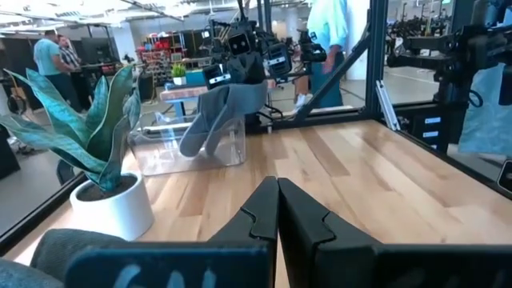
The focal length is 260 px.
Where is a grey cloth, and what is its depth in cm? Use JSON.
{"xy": [234, 100], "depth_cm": 52.0}
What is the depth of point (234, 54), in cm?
56.6
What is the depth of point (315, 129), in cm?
75.3
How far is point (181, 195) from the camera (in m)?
0.478
